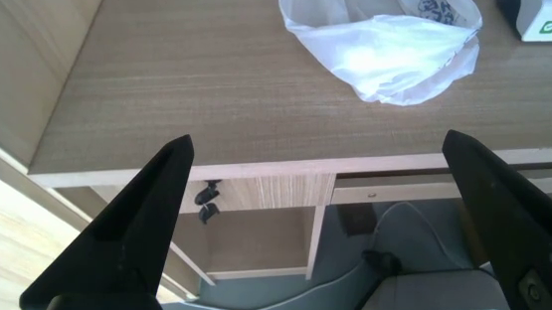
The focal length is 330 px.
Question: Please report the distance between the lens and point x=427, y=224. In inches, please. A rough figure will do. Just the number.
Answer: 38

Question: depth from camera for point x=239, y=18
In inches, please. A rough figure will do. Just the number.
Answer: 18

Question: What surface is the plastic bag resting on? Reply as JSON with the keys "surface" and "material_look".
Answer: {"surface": "desktop", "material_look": "wood grain"}

Question: point x=264, y=290 further than 50 in from cam
Answer: No.

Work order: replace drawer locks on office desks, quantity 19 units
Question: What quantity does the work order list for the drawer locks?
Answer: 19 units

Question: Is the bag at x=386, y=33 less than 5 in out from the lens?
Answer: No.

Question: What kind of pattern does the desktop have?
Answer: It has a fine, streaky wood-grain pattern.

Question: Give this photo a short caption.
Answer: Plastic bag on a wooden desk

